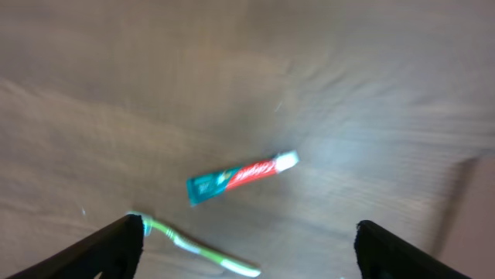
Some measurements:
Give the along-axis distance from the fingertip plane to the toothpaste tube at <206, 185>.
1: 20 centimetres
2: 33 centimetres
1: 20 centimetres
What's the planar correction from the current tool axis to the green toothbrush at <241, 267>?
1: left: 1 centimetre, then up: 22 centimetres
2: left: 1 centimetre, then down: 22 centimetres
2: left: 1 centimetre, then down: 22 centimetres
how far left-right is the toothpaste tube at <206, 185> relative to the hand
1: right: 6 centimetres
2: left: 6 centimetres
2: left: 6 centimetres
